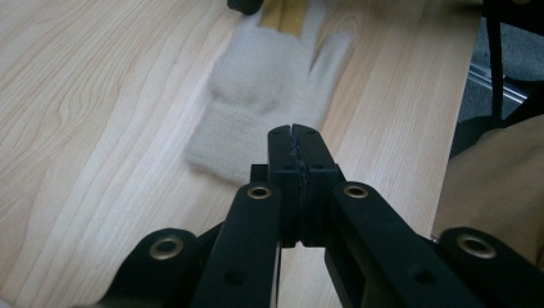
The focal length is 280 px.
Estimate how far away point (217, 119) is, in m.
0.215
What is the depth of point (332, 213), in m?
0.076
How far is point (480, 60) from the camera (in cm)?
104.4
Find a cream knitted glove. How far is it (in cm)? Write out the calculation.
Location: (271, 86)
Edges: (213, 69), (326, 109)
Size in pixels = sqrt((326 - 213)^2 + (109 - 69)^2) = 120 px
Physical size: about 9.8 cm
Depth = focal length * physical size / size in pixels = 280 * 9.8 / 120 = 22.9 cm
